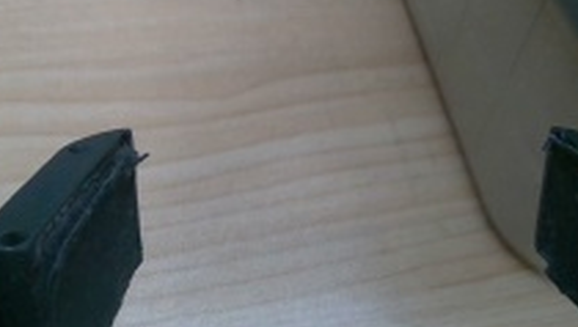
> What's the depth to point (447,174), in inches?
7.0
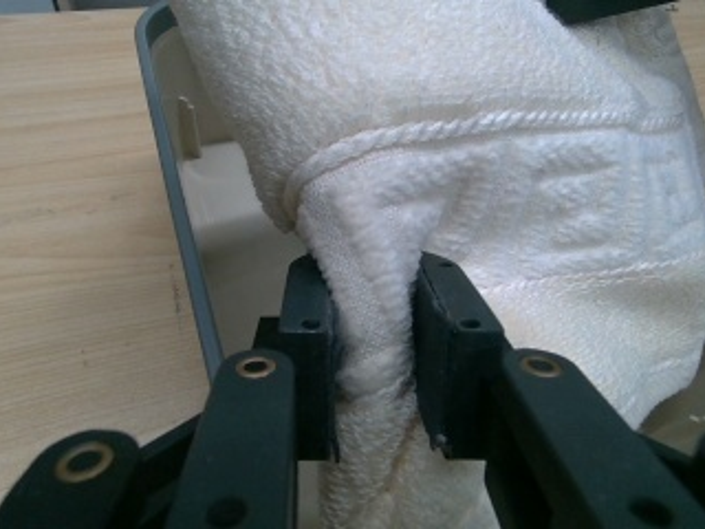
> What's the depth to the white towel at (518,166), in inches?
4.4
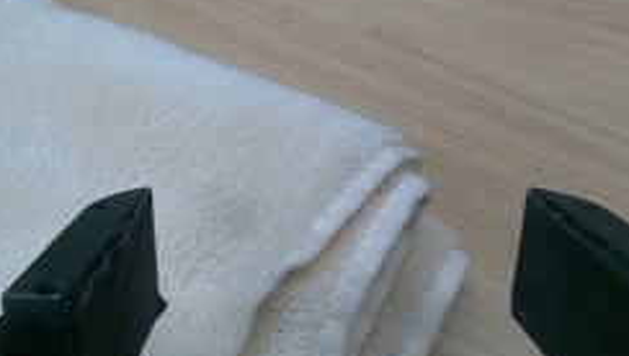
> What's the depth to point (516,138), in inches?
7.4
